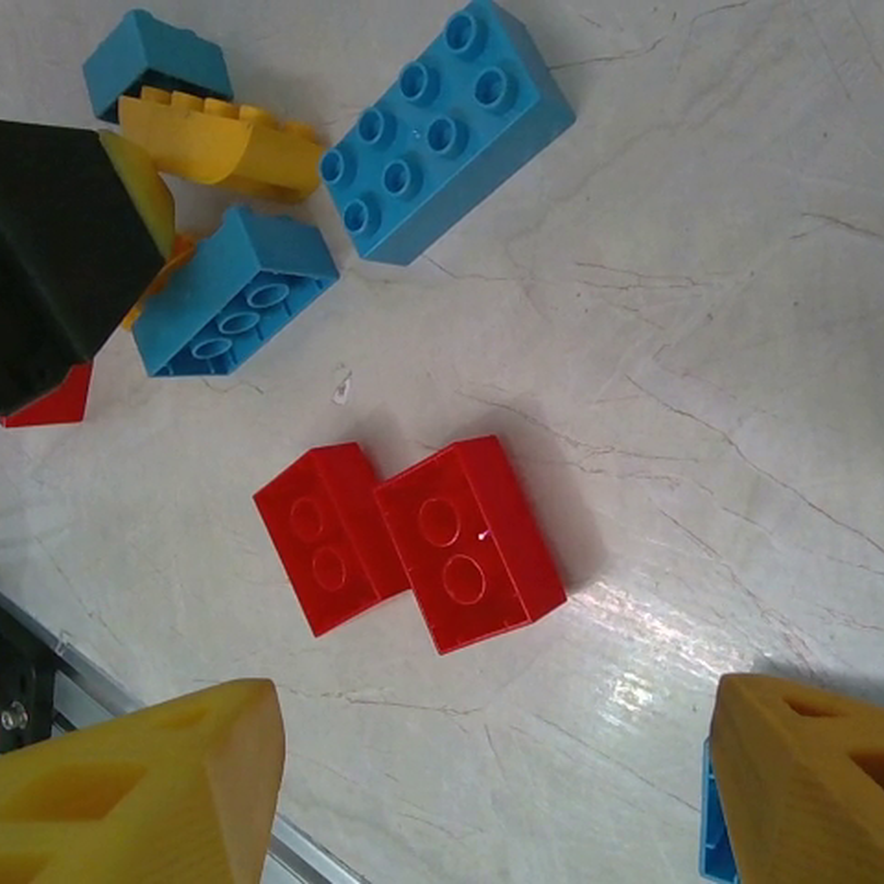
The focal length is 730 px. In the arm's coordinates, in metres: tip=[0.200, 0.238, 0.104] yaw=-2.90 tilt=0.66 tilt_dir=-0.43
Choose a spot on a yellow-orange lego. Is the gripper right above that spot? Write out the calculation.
Yellow-orange lego: at (216, 142)
Where the gripper would land: (699, 565)
Gap right in the image ≈ -0.127 m
Gap up in the image ≈ 0.114 m
Image right, in the arm's axes = (cos(yaw), sin(yaw)) = (cos(-2.90), sin(-2.90)) = (-0.971, -0.239)
Image up, in the arm's axes = (-sin(yaw), cos(yaw)) = (0.239, -0.971)
Move = gap right · image right + gap up · image up = -0.127 · (-0.971, -0.239) + 0.114 · (0.239, -0.971) = (0.151, -0.080) m
Target = tip + move = (0.200, 0.238) + (0.151, -0.080) = (0.351, 0.158) m
Distance to move = √(0.151² + (-0.080)²) = 0.171 m
Lined up (within 0.02 m)? 0.171 ≥ 0.02, so no
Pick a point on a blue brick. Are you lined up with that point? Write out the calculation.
Blue brick: at (468, 111)
Where the gripper would land: (699, 565)
Gap right in the image ≈ -0.049 m
Gap up in the image ≈ 0.109 m
Image right, in the arm's axes = (cos(yaw), sin(yaw)) = (cos(-2.90), sin(-2.90)) = (-0.971, -0.239)
Image up, in the arm's axes = (-sin(yaw), cos(yaw)) = (0.239, -0.971)
Move = gap right · image right + gap up · image up = -0.049 · (-0.971, -0.239) + 0.109 · (0.239, -0.971) = (0.074, -0.094) m
Target = tip + move = (0.200, 0.238) + (0.074, -0.094) = (0.274, 0.144) m
Distance to move = √(0.074² + (-0.094)²) = 0.120 m
Lined up (within 0.02 m)? 0.120 ≥ 0.02, so no
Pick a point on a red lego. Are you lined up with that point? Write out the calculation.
Red lego: at (468, 542)
Where the gripper would land: (699, 565)
Gap right in the image ≈ -0.052 m
Gap up in the image ≈ 0.005 m
Image right, in the arm's axes = (cos(yaw), sin(yaw)) = (cos(-2.90), sin(-2.90)) = (-0.971, -0.239)
Image up, in the arm's axes = (-sin(yaw), cos(yaw)) = (0.239, -0.971)
Move = gap right · image right + gap up · image up = -0.052 · (-0.971, -0.239) + 0.005 · (0.239, -0.971) = (0.052, 0.008) m
Target = tip + move = (0.200, 0.238) + (0.052, 0.008) = (0.252, 0.246) m
Distance to move = √(0.052² + 0.008²) = 0.053 m
Lined up (within 0.02 m)? 0.053 ≥ 0.02, so no
